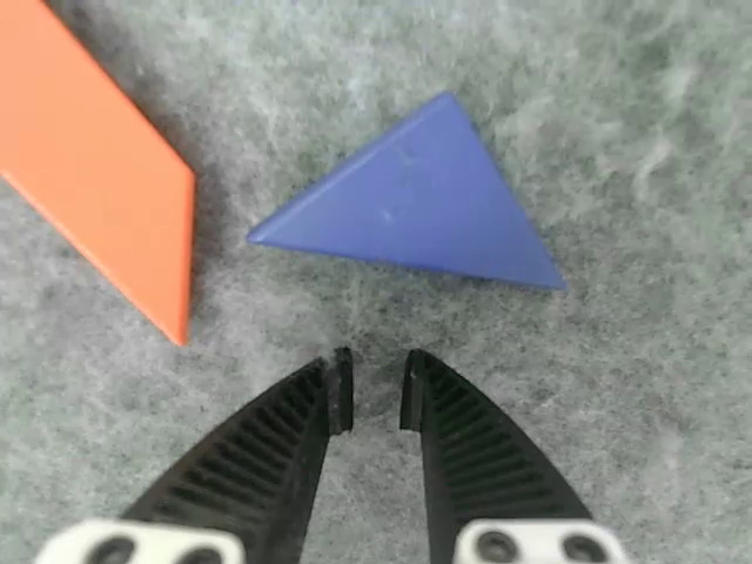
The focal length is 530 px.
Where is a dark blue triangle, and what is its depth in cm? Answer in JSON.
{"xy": [411, 205], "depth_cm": 10.1}
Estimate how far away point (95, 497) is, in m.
0.126
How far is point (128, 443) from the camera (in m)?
0.123
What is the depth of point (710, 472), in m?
0.139
